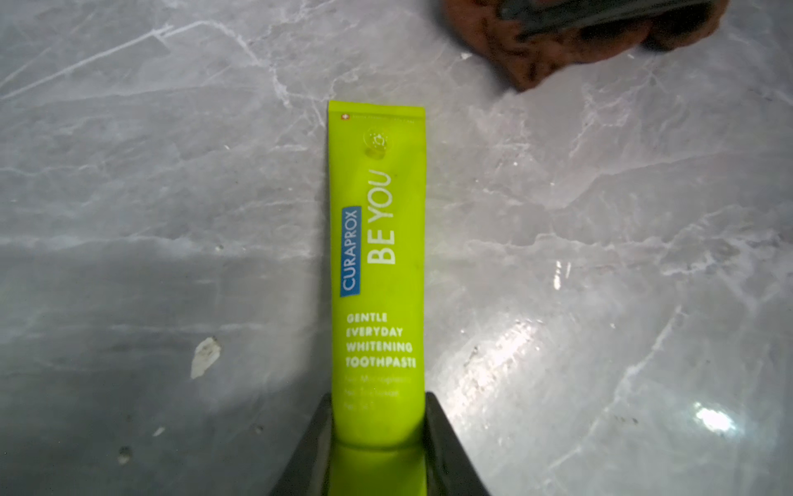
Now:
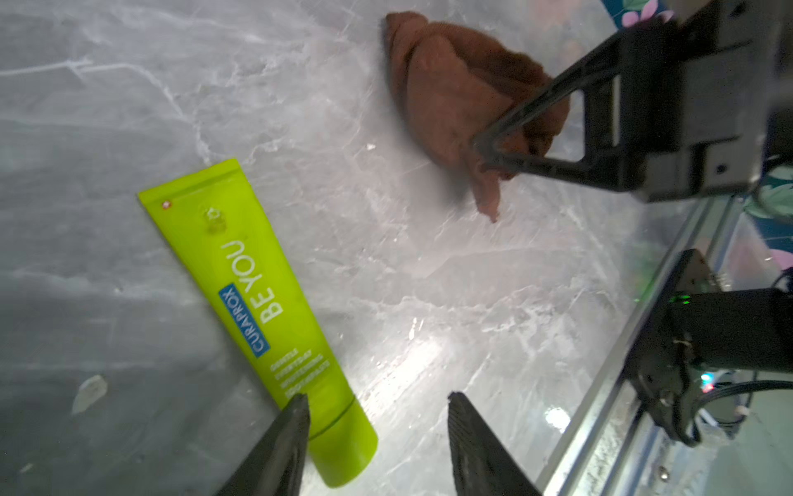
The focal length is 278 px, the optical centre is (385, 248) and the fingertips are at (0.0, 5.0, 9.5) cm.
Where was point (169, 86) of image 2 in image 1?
[242, 33]
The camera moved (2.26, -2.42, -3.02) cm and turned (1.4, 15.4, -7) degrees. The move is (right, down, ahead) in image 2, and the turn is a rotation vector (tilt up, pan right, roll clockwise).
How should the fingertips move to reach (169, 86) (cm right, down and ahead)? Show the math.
Same point in image 1: (242, 33)
Lens distortion: small
Corrected for the turn = (242, 33) rotated by (-1.4, -15.4, 7) degrees = (169, -18)
Parallax in y = -18 - 86 = -104 px
Pixels from centre = -18 - 248 = -266 px
Depth = (focal length · move down - pixels from centre · move ahead) / parallax = (278 · (-2.42) - (-266) · (-3.02)) / (-104) = (-672.76 - 803.32) / (-104) = -1476.08 / (-104) = 14.2 cm
Right of the camera ≈ -11.1 cm
Down from the camera ≈ -7.8 cm
From the fingertips = (right, down, depth) - fingertips = (-11.1, -7.8, 14.2) - (0.0, 5.0, 9.5) = (-11.1, -12.8, 4.7) cm
Is that point where the fingertips would close? no
